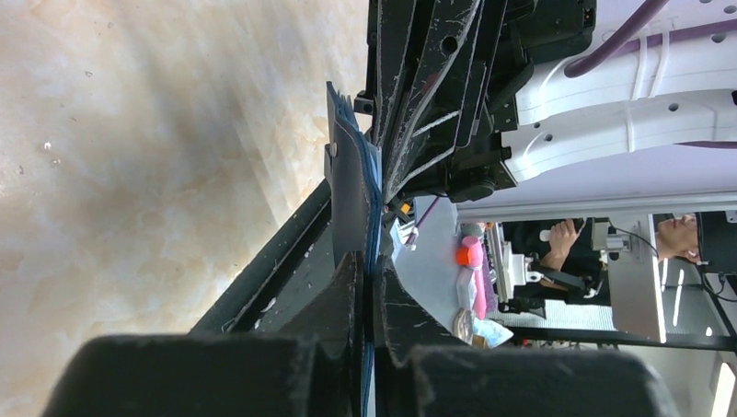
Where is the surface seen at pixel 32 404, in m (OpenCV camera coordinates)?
(-0.128, 0.074, 0.148)

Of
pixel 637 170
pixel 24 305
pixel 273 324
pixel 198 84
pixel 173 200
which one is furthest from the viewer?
pixel 637 170

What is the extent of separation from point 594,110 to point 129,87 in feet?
1.225

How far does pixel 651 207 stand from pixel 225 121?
2.640ft

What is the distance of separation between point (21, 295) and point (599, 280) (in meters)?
1.443

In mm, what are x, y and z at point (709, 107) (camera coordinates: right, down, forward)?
(279, -83, 324)

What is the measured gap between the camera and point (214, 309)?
23.5 cm

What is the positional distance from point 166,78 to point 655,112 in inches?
15.12

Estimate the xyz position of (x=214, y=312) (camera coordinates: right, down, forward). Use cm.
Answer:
(-9.2, 6.2, 23.5)

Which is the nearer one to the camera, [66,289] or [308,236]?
[66,289]

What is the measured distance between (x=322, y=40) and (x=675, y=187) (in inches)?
28.08

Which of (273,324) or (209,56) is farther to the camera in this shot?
(273,324)

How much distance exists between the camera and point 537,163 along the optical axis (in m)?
0.415

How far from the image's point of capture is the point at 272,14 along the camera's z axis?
1.002ft

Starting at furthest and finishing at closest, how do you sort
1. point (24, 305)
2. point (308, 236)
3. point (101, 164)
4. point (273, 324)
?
point (308, 236) → point (273, 324) → point (101, 164) → point (24, 305)

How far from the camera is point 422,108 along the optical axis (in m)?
0.191

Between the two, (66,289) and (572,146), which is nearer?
(66,289)

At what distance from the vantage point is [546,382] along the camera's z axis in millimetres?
31

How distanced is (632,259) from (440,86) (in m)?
0.987

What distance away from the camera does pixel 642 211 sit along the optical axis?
762mm

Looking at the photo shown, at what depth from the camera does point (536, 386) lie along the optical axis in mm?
31

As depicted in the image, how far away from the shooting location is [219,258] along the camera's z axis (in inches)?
9.44

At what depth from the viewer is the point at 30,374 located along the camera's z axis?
14.8 cm
